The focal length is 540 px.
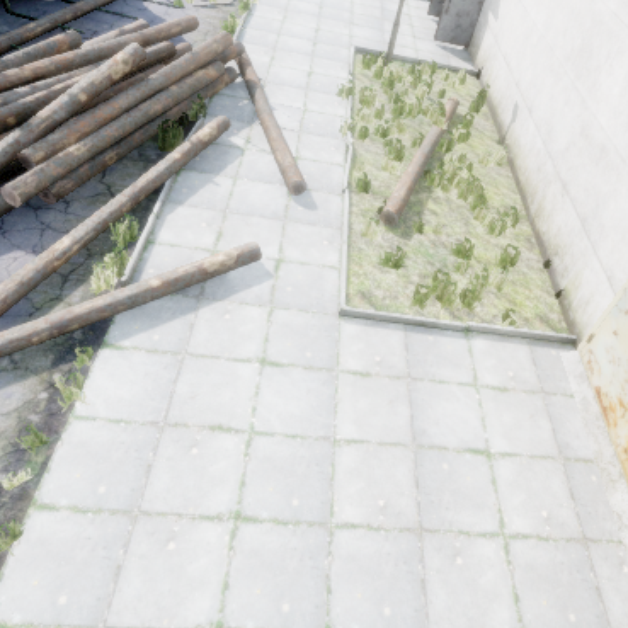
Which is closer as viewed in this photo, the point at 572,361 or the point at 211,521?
the point at 211,521

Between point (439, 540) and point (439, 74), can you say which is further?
point (439, 74)

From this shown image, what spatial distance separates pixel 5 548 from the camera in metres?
5.60

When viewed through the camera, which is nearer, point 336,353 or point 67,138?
point 336,353

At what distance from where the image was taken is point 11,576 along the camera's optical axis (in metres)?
5.68

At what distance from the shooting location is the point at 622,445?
6.93 metres

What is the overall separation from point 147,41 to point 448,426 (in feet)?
32.8

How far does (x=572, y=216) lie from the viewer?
8.71 m

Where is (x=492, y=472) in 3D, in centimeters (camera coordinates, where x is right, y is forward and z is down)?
(226, 682, 194)

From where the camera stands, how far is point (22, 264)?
808 cm

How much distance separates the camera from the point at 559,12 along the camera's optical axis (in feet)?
32.4

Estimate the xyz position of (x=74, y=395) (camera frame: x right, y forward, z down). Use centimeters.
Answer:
(-267, 678, 87)

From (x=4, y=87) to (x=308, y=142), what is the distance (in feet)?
17.4

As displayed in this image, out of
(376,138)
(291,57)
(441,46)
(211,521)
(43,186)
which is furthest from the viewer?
(441,46)

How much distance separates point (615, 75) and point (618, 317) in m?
3.89

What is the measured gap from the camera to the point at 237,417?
6.93m

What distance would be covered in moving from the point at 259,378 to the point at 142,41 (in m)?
8.27

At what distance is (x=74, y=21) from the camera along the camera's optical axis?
13.2m

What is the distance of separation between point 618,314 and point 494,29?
10271 millimetres

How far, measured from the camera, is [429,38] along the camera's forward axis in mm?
16281

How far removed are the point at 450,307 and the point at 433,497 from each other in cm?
309

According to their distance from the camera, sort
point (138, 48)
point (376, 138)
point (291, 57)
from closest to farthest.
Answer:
point (138, 48) → point (376, 138) → point (291, 57)

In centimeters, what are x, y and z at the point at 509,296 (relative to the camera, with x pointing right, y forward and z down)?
(334, 891, -31)
